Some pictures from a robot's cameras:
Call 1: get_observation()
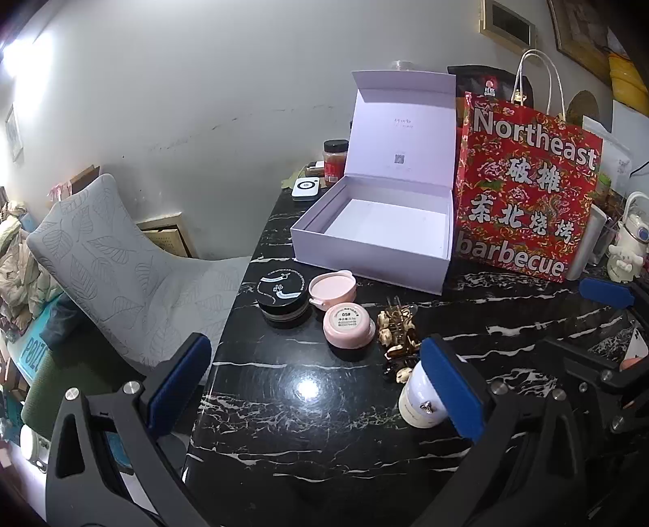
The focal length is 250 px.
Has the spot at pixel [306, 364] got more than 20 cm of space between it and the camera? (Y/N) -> Y
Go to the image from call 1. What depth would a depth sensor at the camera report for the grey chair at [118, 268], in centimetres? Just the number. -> 59.4
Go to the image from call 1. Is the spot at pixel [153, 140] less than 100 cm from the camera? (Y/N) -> Y
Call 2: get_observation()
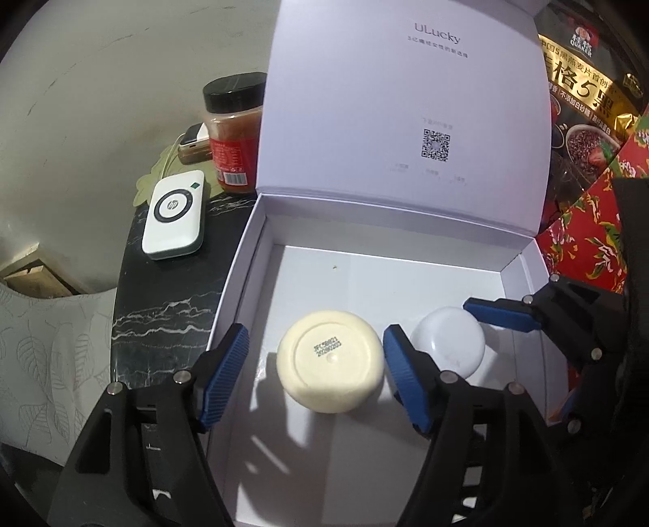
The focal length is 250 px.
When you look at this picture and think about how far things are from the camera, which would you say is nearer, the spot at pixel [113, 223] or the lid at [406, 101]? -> lid at [406, 101]
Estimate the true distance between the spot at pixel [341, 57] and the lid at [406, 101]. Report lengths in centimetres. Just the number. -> 5.0
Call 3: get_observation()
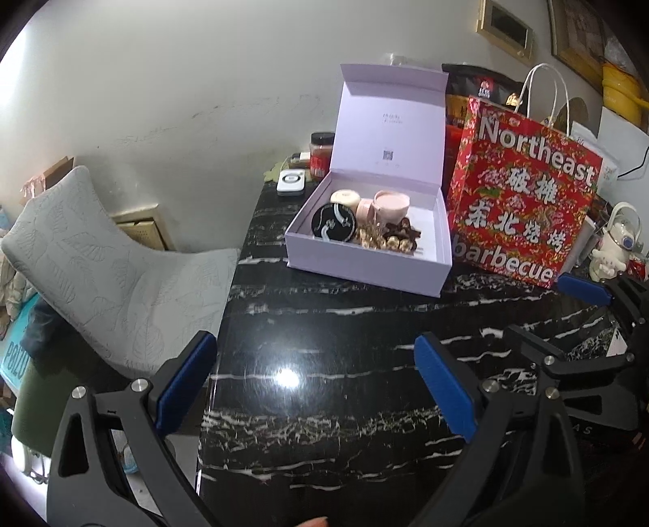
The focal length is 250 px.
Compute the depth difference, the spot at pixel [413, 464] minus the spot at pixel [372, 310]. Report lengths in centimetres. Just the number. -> -13.9
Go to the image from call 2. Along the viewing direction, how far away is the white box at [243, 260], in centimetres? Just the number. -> 13.9
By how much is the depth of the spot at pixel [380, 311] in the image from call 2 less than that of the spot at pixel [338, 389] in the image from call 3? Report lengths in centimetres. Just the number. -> 5.9
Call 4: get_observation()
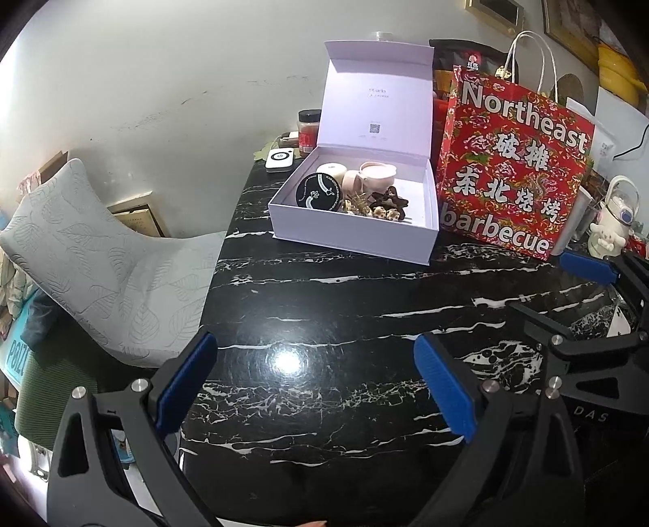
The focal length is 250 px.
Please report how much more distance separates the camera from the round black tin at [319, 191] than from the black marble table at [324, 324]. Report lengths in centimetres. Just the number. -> 8.5
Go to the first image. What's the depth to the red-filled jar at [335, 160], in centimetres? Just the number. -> 53.6
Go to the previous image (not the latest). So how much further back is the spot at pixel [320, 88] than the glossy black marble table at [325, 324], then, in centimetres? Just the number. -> 24.0
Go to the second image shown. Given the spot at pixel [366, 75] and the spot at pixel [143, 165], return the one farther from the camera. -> spot at pixel [143, 165]
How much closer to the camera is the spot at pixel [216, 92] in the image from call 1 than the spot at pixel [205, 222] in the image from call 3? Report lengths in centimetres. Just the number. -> 24.3
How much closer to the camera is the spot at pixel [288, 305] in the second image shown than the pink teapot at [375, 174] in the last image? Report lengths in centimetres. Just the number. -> 18.4
